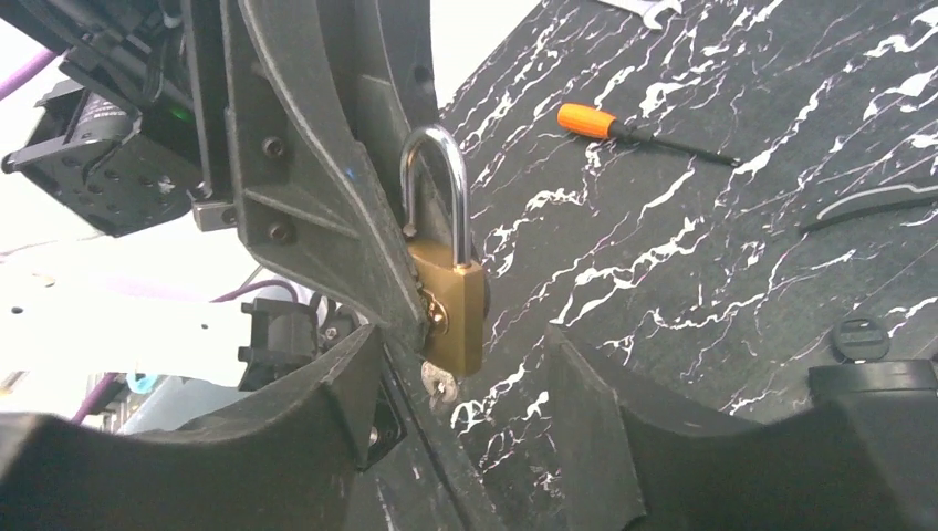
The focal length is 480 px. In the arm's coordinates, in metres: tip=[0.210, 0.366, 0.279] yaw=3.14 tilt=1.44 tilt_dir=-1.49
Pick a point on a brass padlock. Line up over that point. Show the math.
Brass padlock: pixel (448, 300)
Spot straight below the gripper: (463, 331)
Gap right in the image ≈ 0.011 m, after correcting for the viewing angle (in raw pixels, the point is left of the landing spot)
Gap up in the image ≈ -0.003 m
Image right, in the arm's axes = (cos(yaw), sin(yaw)) = (cos(3.14), sin(3.14)) = (-1.000, 0.002)
Image up, in the arm's axes = (-sin(yaw), cos(yaw)) = (-0.002, -1.000)
Move = gap right × image right + gap up × image up = 0.011 × (-1.000, 0.002) + (-0.003) × (-0.002, -1.000) = (-0.011, 0.003) m
Goal = tip + move = (0.210, 0.366) + (-0.011, 0.003) = (0.199, 0.369) m
Length of the move = √((-0.011)² + 0.003²) = 0.011 m
Lined up already (within 0.02 m)? 0.011 < 0.02, so yes
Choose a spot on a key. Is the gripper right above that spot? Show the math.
Key: pixel (438, 388)
Spot straight below the gripper: (463, 331)
Gap right in the image ≈ -0.012 m
Gap up in the image ≈ -0.015 m
Image right, in the arm's axes = (cos(yaw), sin(yaw)) = (cos(3.14), sin(3.14)) = (-1.000, 0.002)
Image up, in the arm's axes = (-sin(yaw), cos(yaw)) = (-0.002, -1.000)
Move = gap right × image right + gap up × image up = -0.012 × (-1.000, 0.002) + (-0.015) × (-0.002, -1.000) = (0.012, 0.015) m
Goal = tip + move = (0.210, 0.366) + (0.012, 0.015) = (0.222, 0.381) m
Length of the move = √(0.012² + 0.015²) = 0.019 m
Lined up (within 0.02 m)? 0.019 < 0.02, so yes
